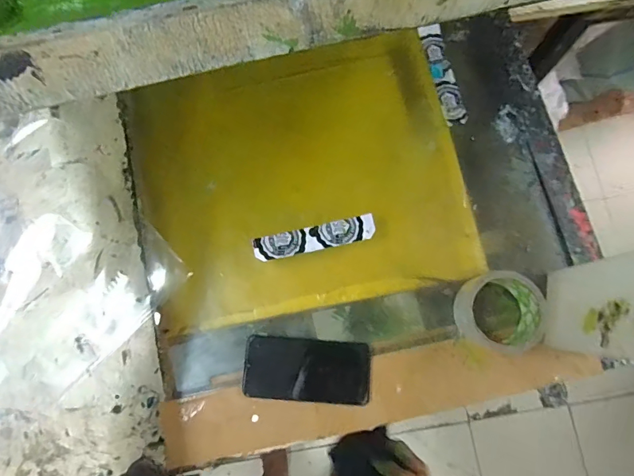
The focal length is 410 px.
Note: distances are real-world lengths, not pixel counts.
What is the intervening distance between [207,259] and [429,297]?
0.48 metres

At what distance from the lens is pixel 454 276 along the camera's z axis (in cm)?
55.7

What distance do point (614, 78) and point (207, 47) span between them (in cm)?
141.6

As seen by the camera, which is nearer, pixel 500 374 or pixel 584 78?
pixel 500 374

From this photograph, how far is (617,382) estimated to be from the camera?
116.0cm

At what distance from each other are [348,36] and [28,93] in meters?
0.20

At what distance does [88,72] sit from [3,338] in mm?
440

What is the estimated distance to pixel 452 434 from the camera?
1.20 meters

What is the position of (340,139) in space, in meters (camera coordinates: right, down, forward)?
(0.033, -0.139, 0.582)

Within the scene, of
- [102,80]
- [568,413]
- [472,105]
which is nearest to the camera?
[102,80]

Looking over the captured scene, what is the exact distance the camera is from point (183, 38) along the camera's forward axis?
24.5 cm

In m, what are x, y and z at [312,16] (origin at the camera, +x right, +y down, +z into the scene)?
(-0.003, -0.132, 0.248)

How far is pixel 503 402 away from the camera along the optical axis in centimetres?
124.3

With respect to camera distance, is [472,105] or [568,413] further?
[568,413]

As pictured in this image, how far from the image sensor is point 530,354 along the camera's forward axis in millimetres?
506

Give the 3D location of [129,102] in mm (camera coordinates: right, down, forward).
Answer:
(-263, -190, 582)

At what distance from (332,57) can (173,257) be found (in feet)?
1.23

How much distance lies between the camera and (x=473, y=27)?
0.59m

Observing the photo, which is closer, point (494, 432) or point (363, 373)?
point (363, 373)

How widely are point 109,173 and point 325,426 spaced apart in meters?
0.43

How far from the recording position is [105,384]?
50.9 cm

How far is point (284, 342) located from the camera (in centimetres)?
51.5

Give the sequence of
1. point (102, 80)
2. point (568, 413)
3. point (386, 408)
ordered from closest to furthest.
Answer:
1. point (102, 80)
2. point (386, 408)
3. point (568, 413)
